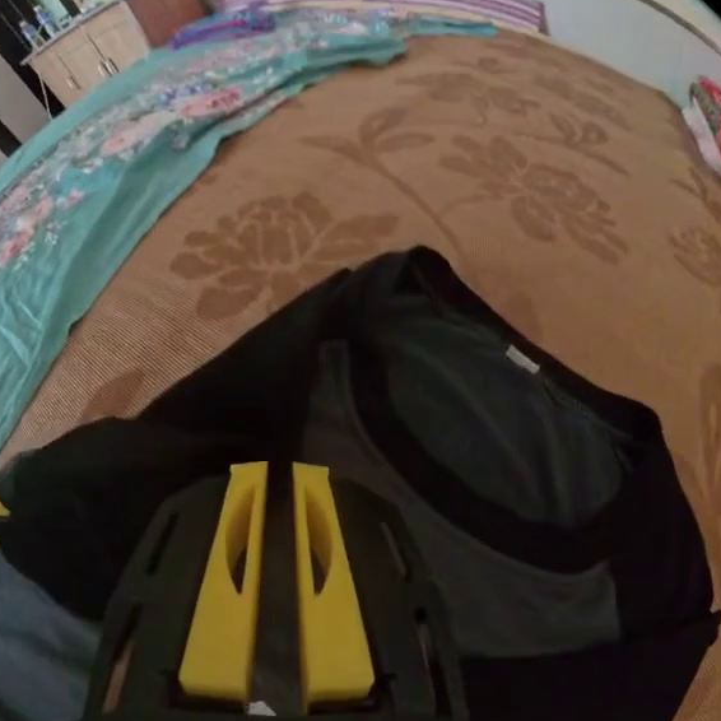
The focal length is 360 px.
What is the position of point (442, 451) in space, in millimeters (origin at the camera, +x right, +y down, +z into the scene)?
(51, 52, 214)

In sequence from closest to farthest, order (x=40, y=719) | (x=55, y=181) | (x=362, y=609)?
(x=362, y=609) < (x=40, y=719) < (x=55, y=181)

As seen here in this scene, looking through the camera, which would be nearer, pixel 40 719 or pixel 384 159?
pixel 40 719

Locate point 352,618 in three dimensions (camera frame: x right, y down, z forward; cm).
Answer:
(0.1, 5.1, 6.0)

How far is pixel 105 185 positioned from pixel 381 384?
19.69 inches

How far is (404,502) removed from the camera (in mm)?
199

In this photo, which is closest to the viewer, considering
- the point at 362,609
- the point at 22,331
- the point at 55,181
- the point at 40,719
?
the point at 362,609

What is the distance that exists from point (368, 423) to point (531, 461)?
10.5cm

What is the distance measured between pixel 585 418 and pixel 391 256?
175 millimetres

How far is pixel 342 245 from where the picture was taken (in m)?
0.32

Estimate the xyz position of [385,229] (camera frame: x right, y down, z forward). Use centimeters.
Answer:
(2.6, -11.8, 32.8)

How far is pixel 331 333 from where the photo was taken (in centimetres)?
25.9

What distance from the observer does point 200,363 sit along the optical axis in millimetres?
265

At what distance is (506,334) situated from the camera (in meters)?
0.26

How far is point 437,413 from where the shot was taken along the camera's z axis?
22.7 cm

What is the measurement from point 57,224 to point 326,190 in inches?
15.58

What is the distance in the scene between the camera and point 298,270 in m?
0.31

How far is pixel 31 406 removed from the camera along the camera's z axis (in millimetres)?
251

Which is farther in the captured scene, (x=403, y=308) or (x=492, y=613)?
(x=403, y=308)

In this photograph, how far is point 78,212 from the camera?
40.4cm

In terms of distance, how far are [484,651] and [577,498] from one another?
107 mm

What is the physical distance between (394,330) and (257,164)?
0.29 m

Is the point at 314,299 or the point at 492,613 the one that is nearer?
the point at 492,613
